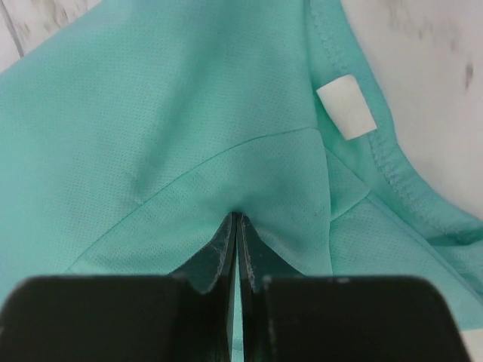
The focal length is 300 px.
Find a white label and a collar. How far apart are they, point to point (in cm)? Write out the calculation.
White label: pixel (345, 107), depth ≈ 13.3 cm
Collar: pixel (413, 182), depth ≈ 13.7 cm
Gap across the image ≈ 4.8 cm
Depth gap = 13.7 - 13.3 = 0.4 cm
Straight-line distance = √(gap across the image² + depth gap²) = √(4.8² + 0.4²) = 4.8 cm
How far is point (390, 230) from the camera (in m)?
0.139
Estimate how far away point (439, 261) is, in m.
0.137
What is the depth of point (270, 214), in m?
0.146
